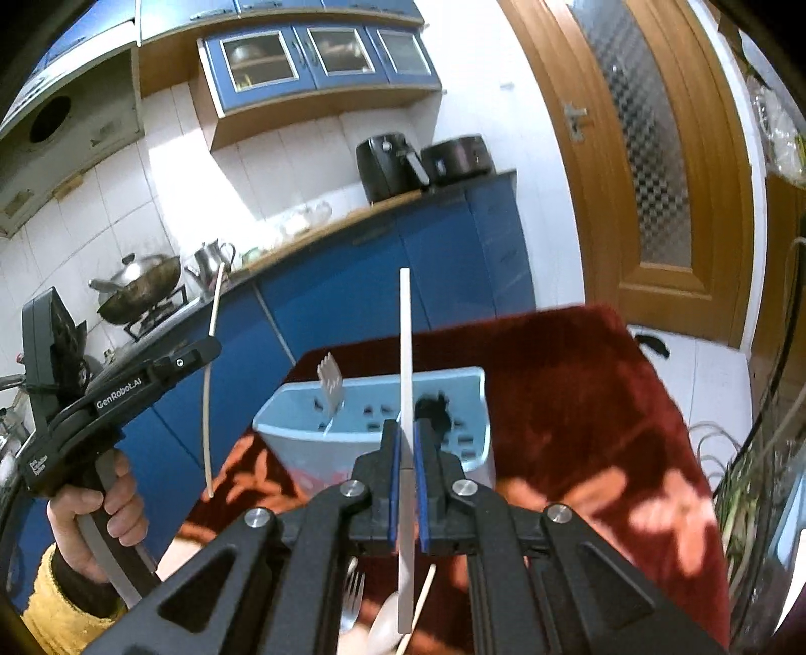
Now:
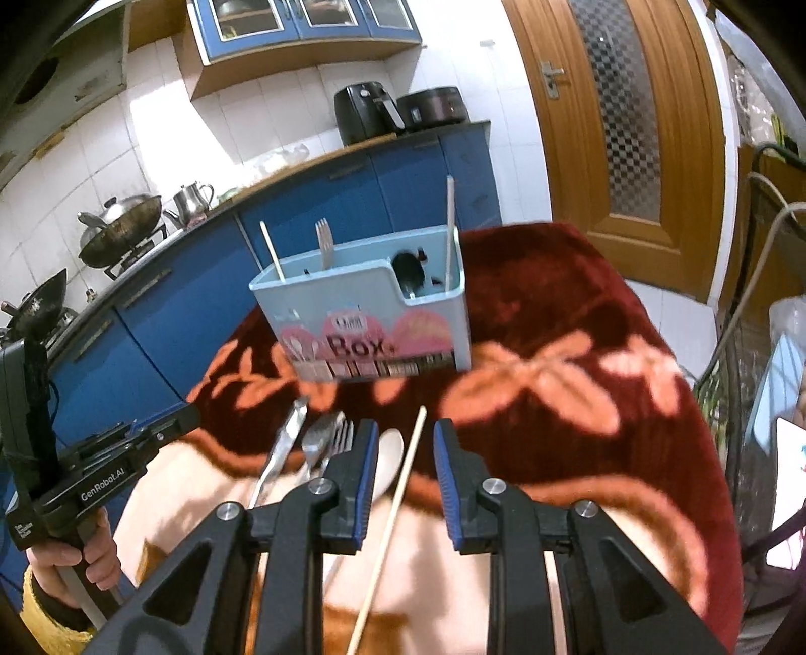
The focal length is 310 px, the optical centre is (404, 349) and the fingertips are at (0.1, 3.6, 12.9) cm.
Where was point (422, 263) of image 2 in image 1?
[446, 407]
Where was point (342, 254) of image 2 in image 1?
[354, 390]
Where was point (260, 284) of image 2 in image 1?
[264, 426]
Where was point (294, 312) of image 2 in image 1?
[300, 460]
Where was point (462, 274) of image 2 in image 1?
[487, 432]
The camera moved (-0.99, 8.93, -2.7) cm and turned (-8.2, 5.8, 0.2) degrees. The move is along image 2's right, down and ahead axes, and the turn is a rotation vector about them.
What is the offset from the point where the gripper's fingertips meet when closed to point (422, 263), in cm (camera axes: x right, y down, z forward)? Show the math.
Same point in image 1: (446, 407)
Lens distortion: small
Corrected for the turn = (446, 407) rotated by (8.2, -5.8, -0.2) degrees = (414, 362)
Shift in y = 362 - 263 = 99 px
Pixels from centre = 362 - 349 = 13 px
Depth = (focal length × move down - pixels from centre × move ahead) / shift = (310 × 8.93 - 13 × (-2.7)) / 99 = (2768.3 - (-35.1)) / 99 = 2803.4 / 99 = 28.3 cm
Right of the camera ≈ 1.8 cm
Down from the camera ≈ -8.2 cm
From the fingertips = (right, down, depth) - fingertips = (1.8, -8.2, 28.3) - (0.1, 3.6, 12.9) = (1.7, -11.8, 15.4) cm
Between the fingers? no
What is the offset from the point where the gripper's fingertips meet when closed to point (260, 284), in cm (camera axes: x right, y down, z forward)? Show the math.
Same point in image 1: (264, 426)
Lens distortion: too large to triangulate
Depth by eye ≈ 25.4 cm
Right of the camera ≈ -13.0 cm
Down from the camera ≈ -5.9 cm
From the fingertips = (right, down, depth) - fingertips = (-13.0, -5.9, 25.4) - (0.1, 3.6, 12.9) = (-13.1, -9.5, 12.5) cm
Between the fingers? no
